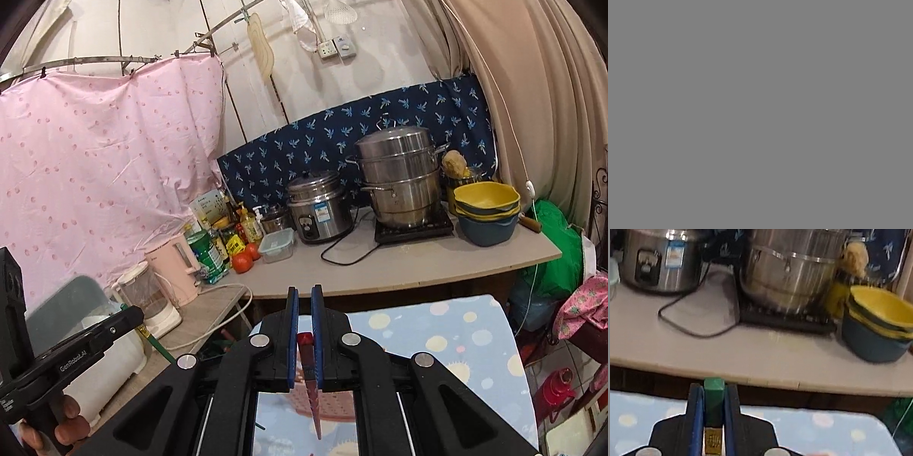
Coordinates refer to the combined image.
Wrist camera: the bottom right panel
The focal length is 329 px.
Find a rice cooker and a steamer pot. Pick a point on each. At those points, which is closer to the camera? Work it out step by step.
Rice cooker: pixel (665, 252), depth ≈ 87.0 cm
Steamer pot: pixel (795, 248), depth ≈ 78.4 cm
Depths: 78.4 < 87.0
Closer: steamer pot
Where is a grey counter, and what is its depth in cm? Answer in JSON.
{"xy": [767, 349], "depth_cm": 78.7}
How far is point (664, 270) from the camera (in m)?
0.894
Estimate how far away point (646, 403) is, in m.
0.606
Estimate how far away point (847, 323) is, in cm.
84.3
